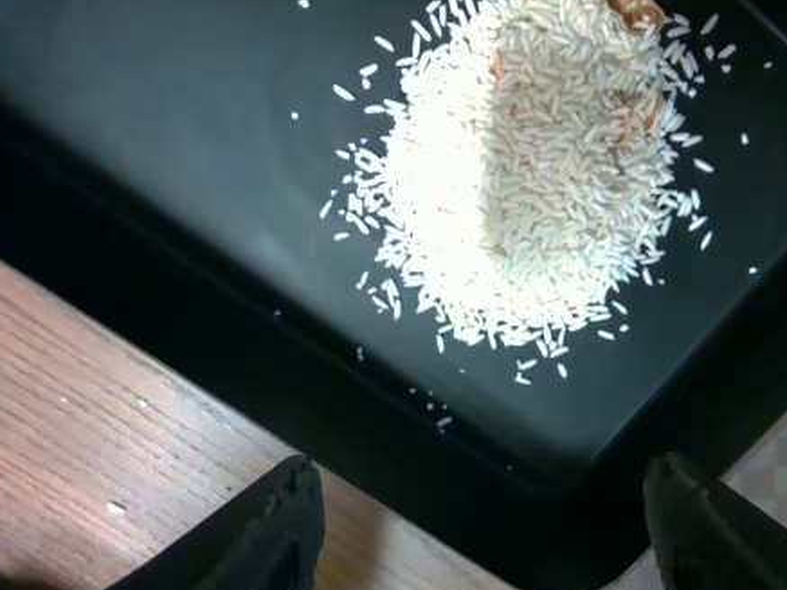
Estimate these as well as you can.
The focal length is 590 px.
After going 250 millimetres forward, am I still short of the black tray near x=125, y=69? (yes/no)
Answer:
No
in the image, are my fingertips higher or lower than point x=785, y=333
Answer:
Lower
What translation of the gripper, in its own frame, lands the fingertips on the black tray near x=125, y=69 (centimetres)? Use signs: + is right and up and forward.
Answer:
[-10.7, 5.2, 11.5]
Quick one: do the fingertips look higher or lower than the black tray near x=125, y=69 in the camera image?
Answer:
Lower
